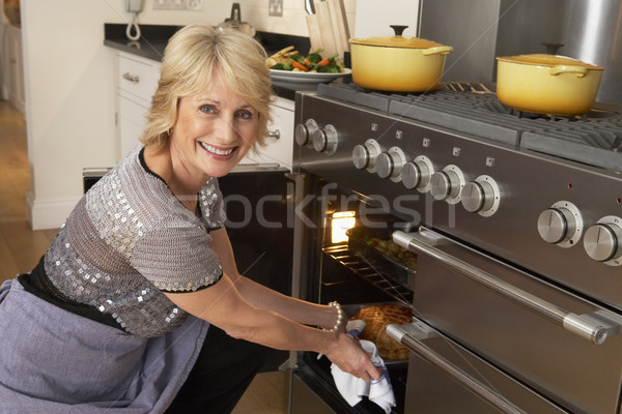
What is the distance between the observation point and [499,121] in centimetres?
121

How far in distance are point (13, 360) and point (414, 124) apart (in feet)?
2.86

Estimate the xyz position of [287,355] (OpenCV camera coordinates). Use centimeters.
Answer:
(-7, 43, 201)

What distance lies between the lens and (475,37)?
73.9 inches

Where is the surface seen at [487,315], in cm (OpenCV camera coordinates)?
(31, 19, 121)

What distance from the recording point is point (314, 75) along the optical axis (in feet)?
6.66

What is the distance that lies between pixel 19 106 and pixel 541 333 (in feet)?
21.3

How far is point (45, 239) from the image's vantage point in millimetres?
3350

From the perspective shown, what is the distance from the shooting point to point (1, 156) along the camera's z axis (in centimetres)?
483

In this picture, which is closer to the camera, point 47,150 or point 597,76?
point 597,76

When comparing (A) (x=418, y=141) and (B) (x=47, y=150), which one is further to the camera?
(B) (x=47, y=150)

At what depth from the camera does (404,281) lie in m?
1.47

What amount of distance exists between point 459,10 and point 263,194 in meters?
0.74

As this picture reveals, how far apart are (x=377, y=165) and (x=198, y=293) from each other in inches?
17.2

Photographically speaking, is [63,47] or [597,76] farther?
[63,47]

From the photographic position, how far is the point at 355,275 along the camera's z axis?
5.74 feet

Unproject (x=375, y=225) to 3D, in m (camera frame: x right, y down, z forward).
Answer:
(0.15, 0.04, 1.59)

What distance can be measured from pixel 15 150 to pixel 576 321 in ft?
15.8

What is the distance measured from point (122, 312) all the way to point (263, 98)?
0.50m

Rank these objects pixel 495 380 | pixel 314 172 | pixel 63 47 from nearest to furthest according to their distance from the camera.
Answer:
pixel 495 380, pixel 314 172, pixel 63 47

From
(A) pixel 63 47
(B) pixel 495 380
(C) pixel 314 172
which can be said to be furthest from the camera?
(A) pixel 63 47

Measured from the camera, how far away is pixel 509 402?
1168 mm

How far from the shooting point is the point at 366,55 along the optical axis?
153 cm
